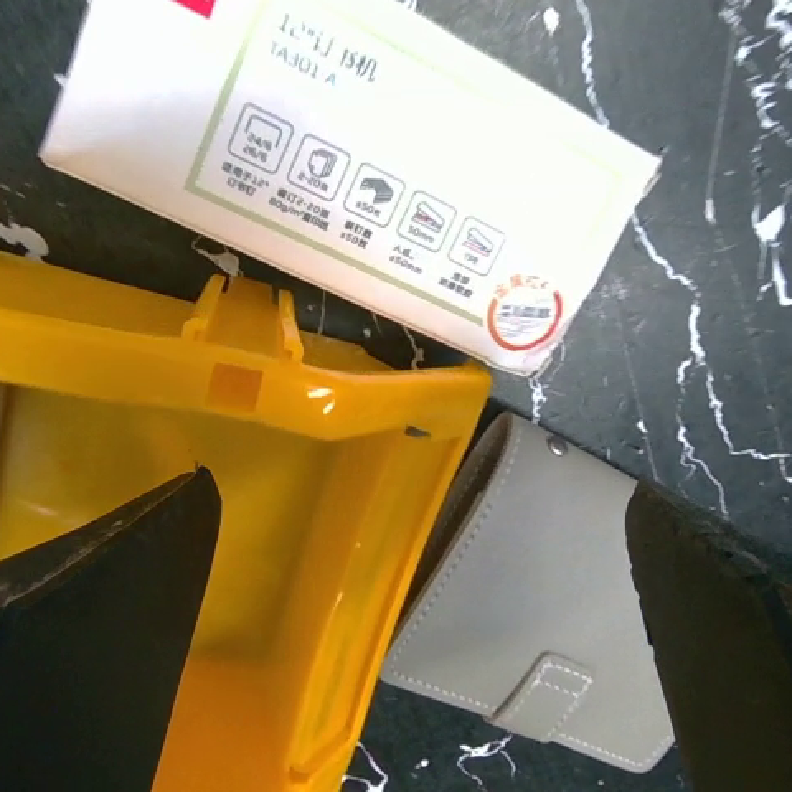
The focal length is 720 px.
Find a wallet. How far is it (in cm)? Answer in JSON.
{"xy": [520, 644], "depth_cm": 20.0}
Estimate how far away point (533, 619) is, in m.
0.199
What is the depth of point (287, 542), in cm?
19.6
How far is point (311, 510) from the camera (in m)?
0.192
